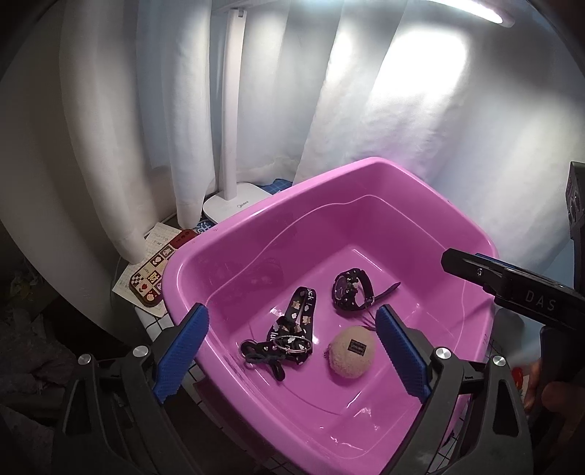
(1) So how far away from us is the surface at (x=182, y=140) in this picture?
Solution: 27.1 centimeters.
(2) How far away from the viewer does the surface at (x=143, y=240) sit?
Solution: 35.2 centimeters.
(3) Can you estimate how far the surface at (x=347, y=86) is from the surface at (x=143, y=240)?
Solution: 45.3 centimeters.
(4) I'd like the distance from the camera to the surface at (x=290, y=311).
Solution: 33.3 centimeters.
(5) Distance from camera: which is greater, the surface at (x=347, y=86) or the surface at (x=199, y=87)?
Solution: The surface at (x=347, y=86).
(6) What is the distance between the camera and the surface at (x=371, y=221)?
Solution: 38.2 centimeters.
